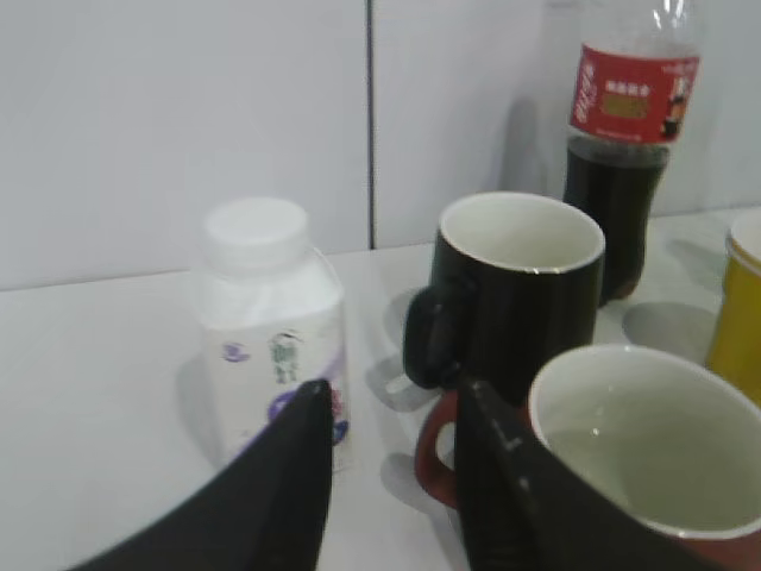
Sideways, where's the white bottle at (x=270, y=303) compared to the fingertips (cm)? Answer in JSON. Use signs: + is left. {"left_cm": 4.4}
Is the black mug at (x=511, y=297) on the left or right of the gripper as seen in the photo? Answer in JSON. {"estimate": "right"}
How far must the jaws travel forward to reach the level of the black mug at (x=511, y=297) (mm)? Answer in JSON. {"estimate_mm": 146}
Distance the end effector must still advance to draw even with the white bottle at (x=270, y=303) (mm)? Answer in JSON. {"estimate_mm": 99}
